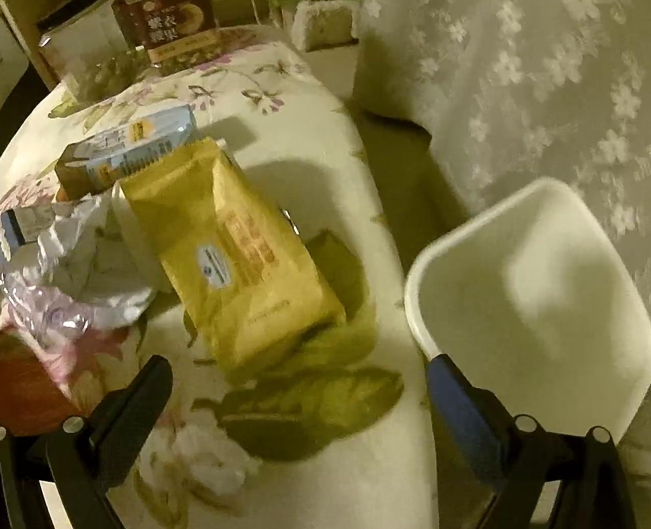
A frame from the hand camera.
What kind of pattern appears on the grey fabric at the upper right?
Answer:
A pale floral pattern.
I want to know how far the yellow snack bag at (231, 255) is from the camera.
Answer:
Its depth is about 165 mm.
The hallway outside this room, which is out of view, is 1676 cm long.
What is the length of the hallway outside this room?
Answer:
1676 cm.
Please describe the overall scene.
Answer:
Several packages, including a yellow packet and a crumpled silvery-white wrapper, rest on a surface covered with a floral cloth. An open white bin stands to the right, near a hanging grey fabric. Two dark gripper fingers extend into view from the bottom edge.
What's the range from the camera to the light blue carton at (134, 148)?
Answer:
I'd estimate 191 mm.
Looking at this photo, what's the depth of the white trash bin at (536, 296)?
Answer:
298 mm or so.
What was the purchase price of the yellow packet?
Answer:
The price of the yellow packet cannot be determined from the photo.
